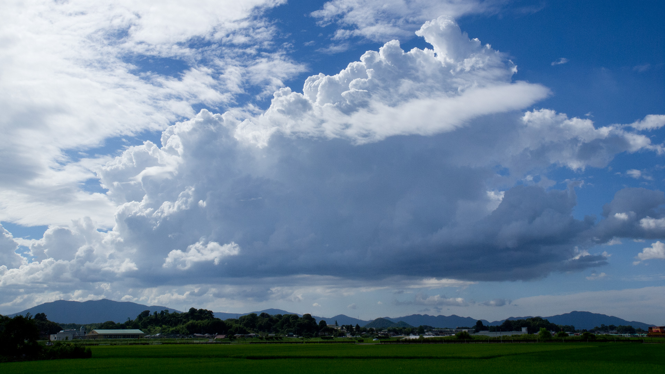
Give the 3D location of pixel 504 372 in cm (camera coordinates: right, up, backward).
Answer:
(1623, -1757, -4088)

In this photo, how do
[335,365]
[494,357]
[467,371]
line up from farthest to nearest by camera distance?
1. [494,357]
2. [335,365]
3. [467,371]

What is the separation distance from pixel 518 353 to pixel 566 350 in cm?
1074

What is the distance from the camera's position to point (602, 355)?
62281 mm

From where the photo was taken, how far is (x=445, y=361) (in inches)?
2183

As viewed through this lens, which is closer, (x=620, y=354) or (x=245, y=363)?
(x=245, y=363)

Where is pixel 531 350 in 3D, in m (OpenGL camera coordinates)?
(34.08, -28.14, -74.19)

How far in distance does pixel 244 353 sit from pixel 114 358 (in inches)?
792

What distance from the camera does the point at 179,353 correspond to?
255 ft

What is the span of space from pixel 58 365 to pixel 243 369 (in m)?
25.7

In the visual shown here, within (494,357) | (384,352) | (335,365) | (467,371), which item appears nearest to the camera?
(467,371)

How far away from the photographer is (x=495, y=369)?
44.0 metres

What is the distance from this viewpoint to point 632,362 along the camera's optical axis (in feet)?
164

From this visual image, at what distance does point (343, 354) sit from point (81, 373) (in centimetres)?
3836

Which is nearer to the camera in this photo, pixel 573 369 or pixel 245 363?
pixel 573 369

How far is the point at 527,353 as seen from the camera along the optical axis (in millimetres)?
68375

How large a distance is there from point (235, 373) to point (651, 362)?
4710cm

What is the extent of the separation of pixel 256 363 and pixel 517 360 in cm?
3292

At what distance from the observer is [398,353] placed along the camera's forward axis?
73000 millimetres

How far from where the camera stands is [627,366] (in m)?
45.8

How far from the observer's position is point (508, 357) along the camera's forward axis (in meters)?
60.5

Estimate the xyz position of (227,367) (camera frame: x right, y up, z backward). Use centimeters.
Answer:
(-1187, -2035, -4881)

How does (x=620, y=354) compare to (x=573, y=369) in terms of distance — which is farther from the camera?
(x=620, y=354)
